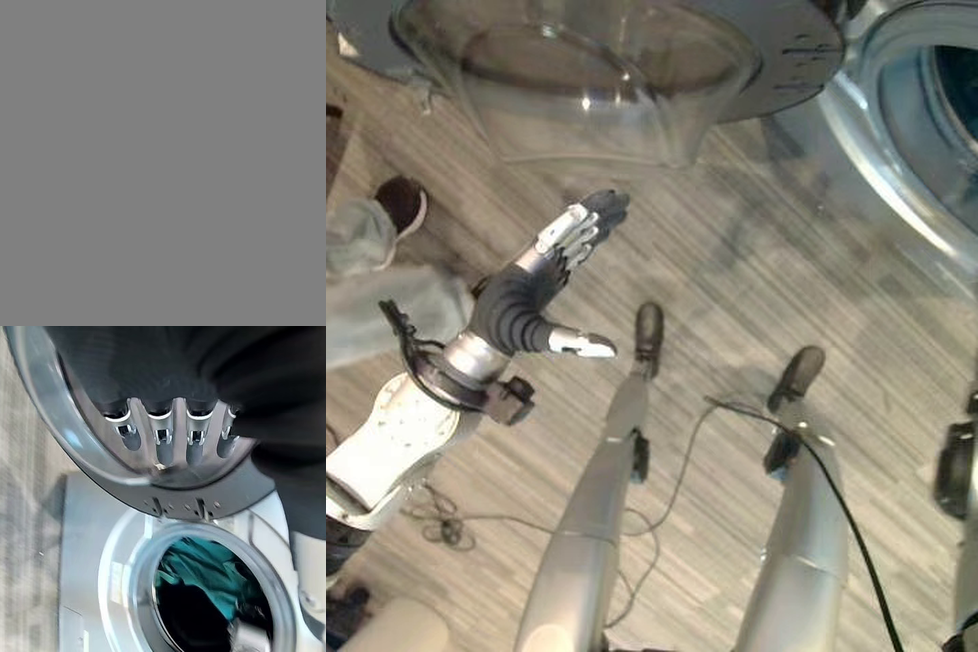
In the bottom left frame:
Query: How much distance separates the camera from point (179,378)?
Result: 7.3 cm
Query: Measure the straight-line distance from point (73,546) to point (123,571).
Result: 15.2 cm
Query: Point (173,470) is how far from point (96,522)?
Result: 26.9 cm
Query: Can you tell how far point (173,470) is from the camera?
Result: 33.2 cm
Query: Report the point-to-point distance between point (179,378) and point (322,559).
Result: 9.0 cm
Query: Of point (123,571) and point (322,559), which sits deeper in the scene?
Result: point (123,571)
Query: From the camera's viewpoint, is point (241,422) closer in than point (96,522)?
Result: yep
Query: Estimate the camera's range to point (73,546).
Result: 54.7 cm
